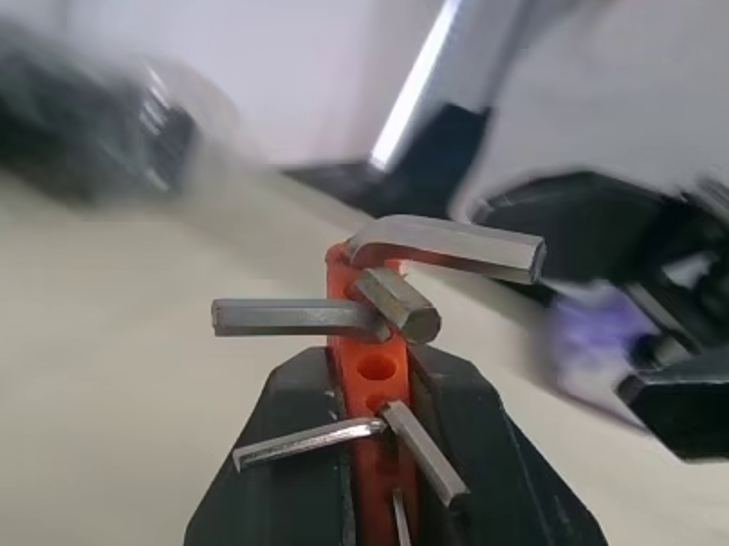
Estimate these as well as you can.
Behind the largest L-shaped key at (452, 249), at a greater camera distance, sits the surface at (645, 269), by 11.5 cm.
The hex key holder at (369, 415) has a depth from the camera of 7.8 cm.
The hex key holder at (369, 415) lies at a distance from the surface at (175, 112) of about 48.4 cm.
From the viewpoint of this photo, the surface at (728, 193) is 19.3 cm away.
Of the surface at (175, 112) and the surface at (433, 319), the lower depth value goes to the surface at (433, 319).
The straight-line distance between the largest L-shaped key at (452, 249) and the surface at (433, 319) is 0.9 cm.
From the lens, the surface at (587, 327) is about 54.9 cm away.
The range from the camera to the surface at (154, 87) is 49.4 cm.
